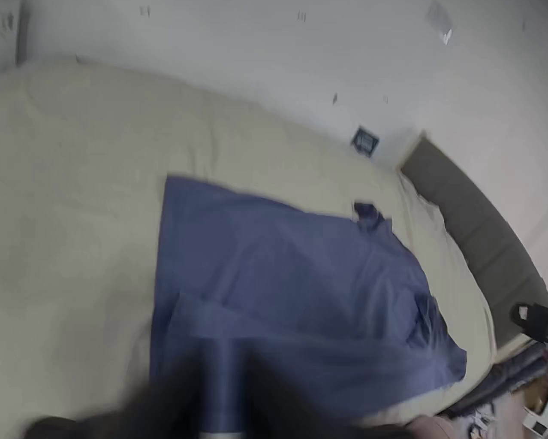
What's the range from the camera to the surface at <330, 131>? [inches] Leave out the unit.
50.6

Of the surface at <277, 178> and the surface at <406, 196>, which is a longer way from the camera?
surface at <406, 196>

Is the surface at <184, 258> nearer to the point the photo was taken from than the surface at <396, 171>?
yes

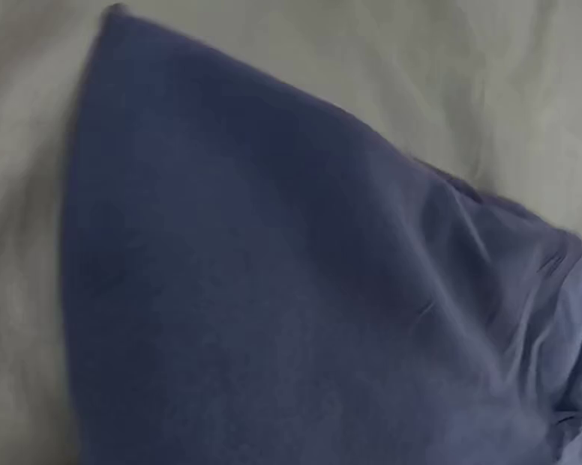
What's the range from the camera to the surface at <168, 58>? [inches] Leave out the unit.
3.6

Of the surface at <262, 32> and the surface at <542, 111>, which is a longer way from the camera?
surface at <542, 111>

Is the surface at <130, 85> nearer to the point the photo was taken from than the surface at <366, 74>?
yes

